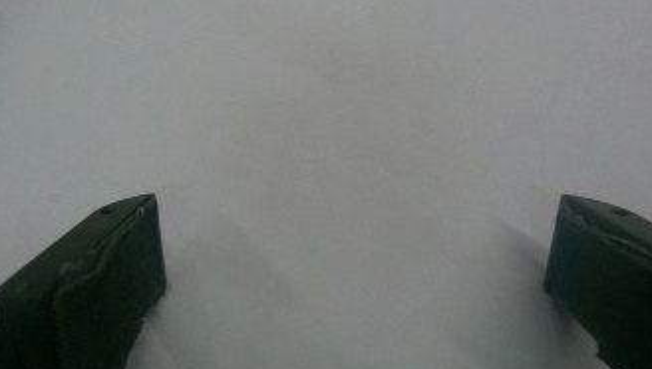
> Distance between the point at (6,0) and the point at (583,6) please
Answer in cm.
19.0 centimeters
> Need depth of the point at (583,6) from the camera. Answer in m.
0.141 meters
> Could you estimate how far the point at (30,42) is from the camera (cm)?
13.4 centimeters
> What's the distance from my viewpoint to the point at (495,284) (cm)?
10.5 centimeters
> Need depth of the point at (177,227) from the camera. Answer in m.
0.109 meters
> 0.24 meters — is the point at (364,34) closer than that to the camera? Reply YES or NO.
YES
